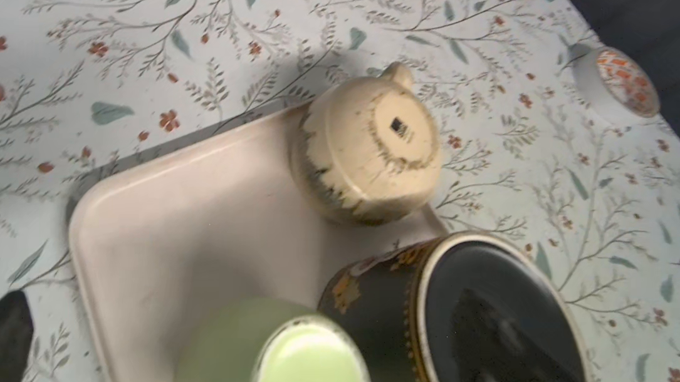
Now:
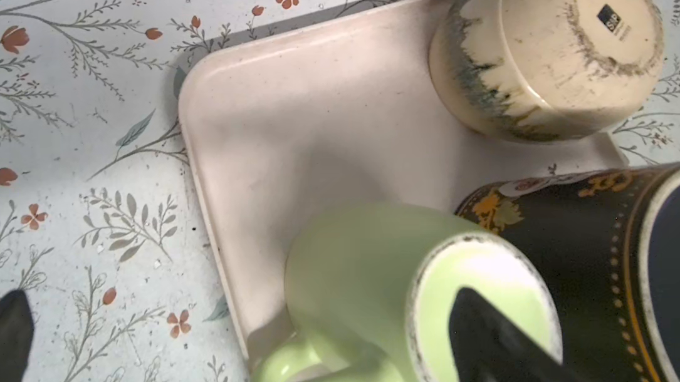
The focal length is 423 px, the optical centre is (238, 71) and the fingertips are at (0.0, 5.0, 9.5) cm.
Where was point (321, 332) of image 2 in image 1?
out of view
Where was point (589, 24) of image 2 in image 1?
[385, 133]
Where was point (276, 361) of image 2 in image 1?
out of view
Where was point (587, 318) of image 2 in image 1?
[396, 370]
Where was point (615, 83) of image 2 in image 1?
[408, 176]
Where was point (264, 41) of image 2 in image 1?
[149, 163]
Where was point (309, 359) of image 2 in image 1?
out of view
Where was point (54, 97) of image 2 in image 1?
out of view
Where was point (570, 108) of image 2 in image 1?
[382, 198]
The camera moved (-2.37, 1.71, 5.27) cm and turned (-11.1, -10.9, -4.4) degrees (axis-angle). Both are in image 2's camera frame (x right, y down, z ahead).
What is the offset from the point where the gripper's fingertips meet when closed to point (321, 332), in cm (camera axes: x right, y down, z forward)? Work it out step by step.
Match in image 1: out of view, so can't triangulate
Estimated depth ≈ 18.7 cm
Right of the camera ≈ 3.7 cm
Down from the camera ≈ 10.8 cm
From the fingertips = (right, down, depth) − fingertips = (3.7, 10.8, 18.7) − (0.0, 5.0, 9.5) = (3.7, 5.8, 9.2) cm
Between the fingers? no
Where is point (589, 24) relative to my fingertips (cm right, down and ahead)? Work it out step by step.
Match in image 1: (385, 133)
Lens distortion: small
With the camera's turn undone = (385, 133) rotated by (11.1, 10.9, 4.4) degrees = (478, 67)
Parallax in x = 478 − 589 = -111 px
Pixels from centre = 478 − 238 = 240 px
Depth = (focal length × move right − pixels from centre × move ahead) ÷ parallax = (423 × (-2.37) − 240 × 5.27) ÷ (-111) = (-1002.51 − 1264.8) ÷ (-111) = -2267.31 ÷ (-111) = 20.4 cm
Right of the camera = (x − centre x) × depth ÷ focal length = (589 − 238) × 20.4 ÷ 423 = 16.9 cm
Down from the camera = (y − centre y) × depth ÷ focal length = (24 − 71) × 20.4 ÷ 423 = -2.3 cm
From the fingertips = (right, down, depth) − fingertips = (16.9, -2.3, 20.4) − (0.0, 5.0, 9.5) = (16.9, -7.3, 10.9) cm
Between the fingers? no
